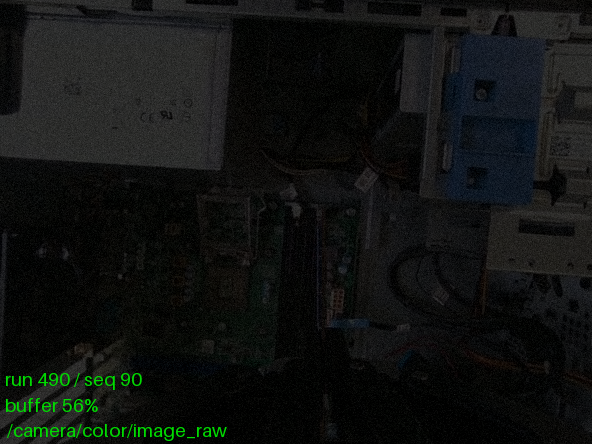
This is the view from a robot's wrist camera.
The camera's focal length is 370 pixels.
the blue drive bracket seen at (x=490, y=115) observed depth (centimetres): 17.7
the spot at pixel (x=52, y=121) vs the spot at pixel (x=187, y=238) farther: spot at pixel (x=187, y=238)
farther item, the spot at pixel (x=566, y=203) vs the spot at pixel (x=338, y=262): spot at pixel (x=338, y=262)
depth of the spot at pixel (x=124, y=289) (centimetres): 34.7
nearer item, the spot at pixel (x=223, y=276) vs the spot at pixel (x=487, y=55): spot at pixel (x=487, y=55)
